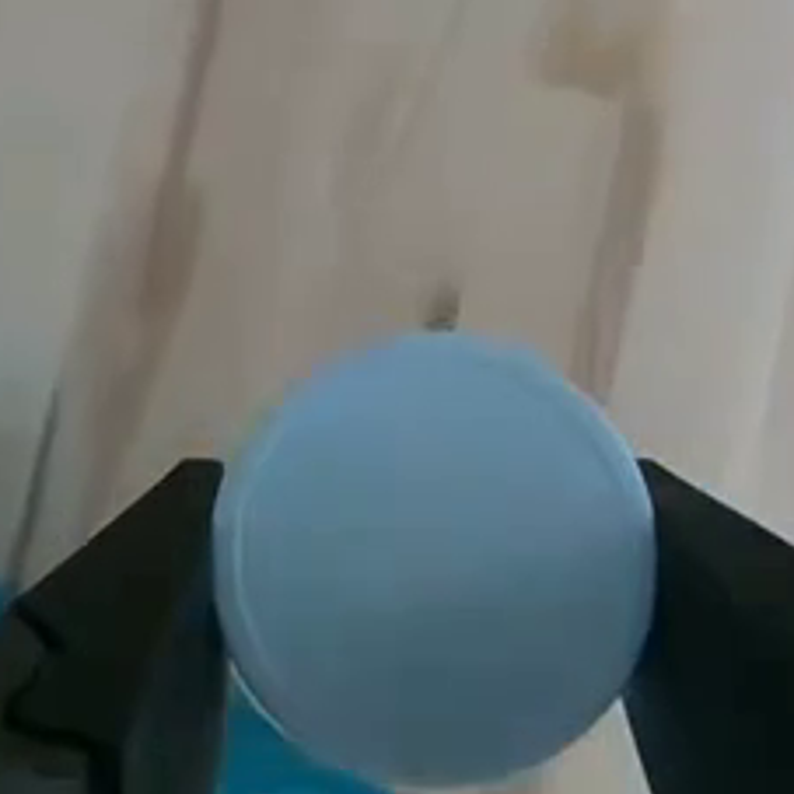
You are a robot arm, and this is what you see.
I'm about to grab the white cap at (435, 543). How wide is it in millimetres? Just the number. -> 34
